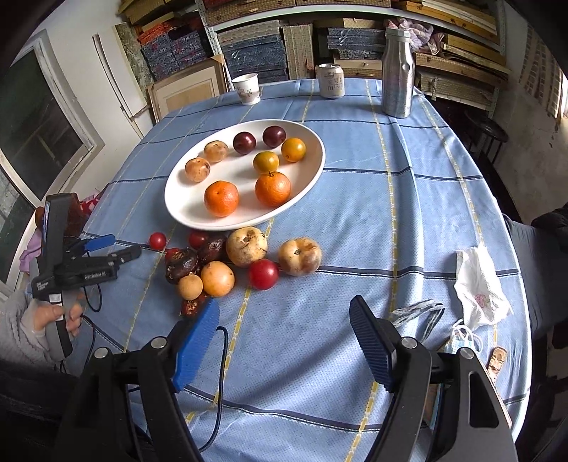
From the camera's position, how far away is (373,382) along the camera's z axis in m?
0.158

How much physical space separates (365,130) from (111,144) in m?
1.533

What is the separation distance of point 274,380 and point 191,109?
79.8 centimetres

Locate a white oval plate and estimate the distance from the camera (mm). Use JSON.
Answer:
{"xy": [312, 167], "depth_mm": 288}

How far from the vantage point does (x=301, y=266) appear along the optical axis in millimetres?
215

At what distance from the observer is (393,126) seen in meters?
0.354

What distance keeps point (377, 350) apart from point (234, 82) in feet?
2.046

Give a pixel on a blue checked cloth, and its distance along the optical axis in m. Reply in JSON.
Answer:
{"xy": [355, 220], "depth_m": 0.260}

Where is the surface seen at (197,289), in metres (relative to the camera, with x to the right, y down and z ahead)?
(-0.091, 0.049, 0.209)

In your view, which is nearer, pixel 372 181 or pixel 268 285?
pixel 268 285

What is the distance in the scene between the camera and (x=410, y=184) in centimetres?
26.2

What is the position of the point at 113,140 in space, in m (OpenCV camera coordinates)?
(-1.164, -0.686, 1.017)

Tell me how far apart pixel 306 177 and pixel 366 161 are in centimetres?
11.2

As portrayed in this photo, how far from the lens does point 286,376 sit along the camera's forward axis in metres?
0.182

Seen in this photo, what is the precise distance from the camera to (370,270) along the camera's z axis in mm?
224

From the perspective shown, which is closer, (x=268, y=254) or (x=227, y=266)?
(x=227, y=266)

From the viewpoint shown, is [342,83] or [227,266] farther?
[342,83]

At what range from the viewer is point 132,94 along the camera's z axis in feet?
3.328

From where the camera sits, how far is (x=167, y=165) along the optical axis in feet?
1.394
